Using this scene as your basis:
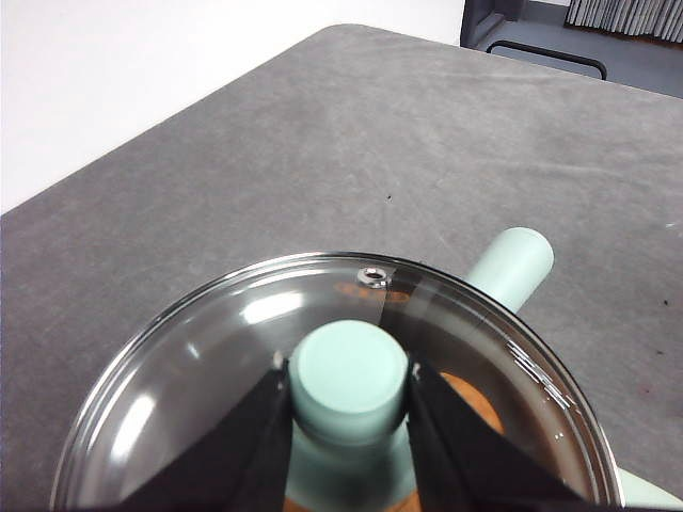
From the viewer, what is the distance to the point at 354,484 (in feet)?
0.382

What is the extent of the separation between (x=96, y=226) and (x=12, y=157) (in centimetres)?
10.0

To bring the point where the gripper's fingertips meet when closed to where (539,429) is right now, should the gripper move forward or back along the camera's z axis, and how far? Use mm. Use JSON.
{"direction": "forward", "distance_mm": 39}

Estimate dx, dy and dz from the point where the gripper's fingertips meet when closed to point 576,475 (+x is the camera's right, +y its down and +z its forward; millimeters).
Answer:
(68, 37, 25)

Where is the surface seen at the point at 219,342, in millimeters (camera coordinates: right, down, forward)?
(-51, 34, 189)

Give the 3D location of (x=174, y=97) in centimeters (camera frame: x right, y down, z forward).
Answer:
(-20.3, -18.4, 56.4)

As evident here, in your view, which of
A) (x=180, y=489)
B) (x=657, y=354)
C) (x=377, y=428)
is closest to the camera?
(x=180, y=489)

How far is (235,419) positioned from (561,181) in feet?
1.544

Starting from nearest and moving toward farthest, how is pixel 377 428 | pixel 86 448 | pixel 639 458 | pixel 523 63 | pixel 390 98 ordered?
1. pixel 377 428
2. pixel 86 448
3. pixel 639 458
4. pixel 390 98
5. pixel 523 63

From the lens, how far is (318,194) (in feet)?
1.540

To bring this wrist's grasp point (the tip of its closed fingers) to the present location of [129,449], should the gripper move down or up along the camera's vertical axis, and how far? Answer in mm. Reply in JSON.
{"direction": "down", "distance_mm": 32}

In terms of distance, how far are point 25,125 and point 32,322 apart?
19.1 centimetres

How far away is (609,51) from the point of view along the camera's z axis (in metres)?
2.693

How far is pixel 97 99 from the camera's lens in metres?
0.484

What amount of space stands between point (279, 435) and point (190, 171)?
1.450 ft

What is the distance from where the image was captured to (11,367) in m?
0.329

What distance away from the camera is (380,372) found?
114 mm

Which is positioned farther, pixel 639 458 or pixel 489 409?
pixel 639 458

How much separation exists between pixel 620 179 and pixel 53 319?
521 mm

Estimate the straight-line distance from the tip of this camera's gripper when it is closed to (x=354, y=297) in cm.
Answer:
8.1

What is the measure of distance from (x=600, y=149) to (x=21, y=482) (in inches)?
22.72

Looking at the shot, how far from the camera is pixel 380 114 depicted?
1.899 ft

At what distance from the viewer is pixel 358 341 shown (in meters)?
0.121

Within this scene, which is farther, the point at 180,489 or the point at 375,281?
the point at 375,281

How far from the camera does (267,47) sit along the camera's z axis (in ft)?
2.207

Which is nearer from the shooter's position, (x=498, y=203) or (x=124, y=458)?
(x=124, y=458)

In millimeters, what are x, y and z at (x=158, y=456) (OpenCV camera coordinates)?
(-63, 66, 160)
